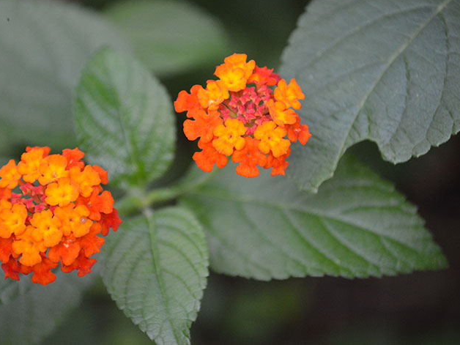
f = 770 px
What depth would a depth sensor at the camera report for the spot at pixel (418,84)?
A) 14.3 centimetres B) 4.3 centimetres C) 26.2 centimetres D) 7.8 centimetres
A)
Quick one: depth of the spot at pixel (412,148)?
A) 8.2 centimetres B) 4.8 centimetres C) 14.0 centimetres
C)
Which one is closer up, the spot at pixel (27,53) or the spot at pixel (138,226)?
A) the spot at pixel (27,53) B) the spot at pixel (138,226)
B)
